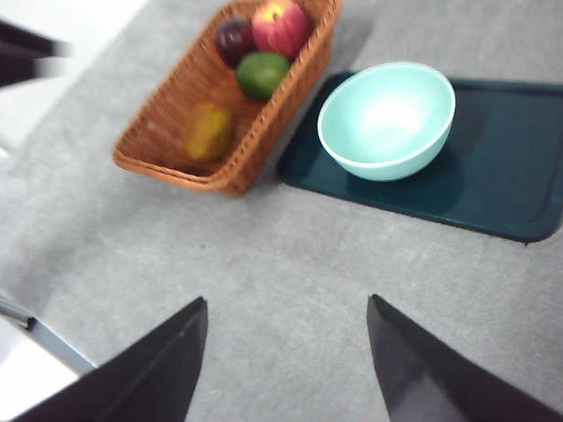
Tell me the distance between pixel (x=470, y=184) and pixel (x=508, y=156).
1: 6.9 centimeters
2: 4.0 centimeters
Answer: 2
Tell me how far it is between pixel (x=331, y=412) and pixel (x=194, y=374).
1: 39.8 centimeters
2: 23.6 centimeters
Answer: 2
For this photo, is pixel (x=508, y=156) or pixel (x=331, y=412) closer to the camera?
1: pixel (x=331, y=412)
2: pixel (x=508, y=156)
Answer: 1
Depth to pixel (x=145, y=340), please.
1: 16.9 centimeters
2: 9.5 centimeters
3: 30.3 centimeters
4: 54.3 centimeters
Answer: 2
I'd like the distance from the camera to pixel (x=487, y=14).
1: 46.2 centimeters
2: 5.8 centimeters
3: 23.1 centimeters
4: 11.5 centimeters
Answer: 1
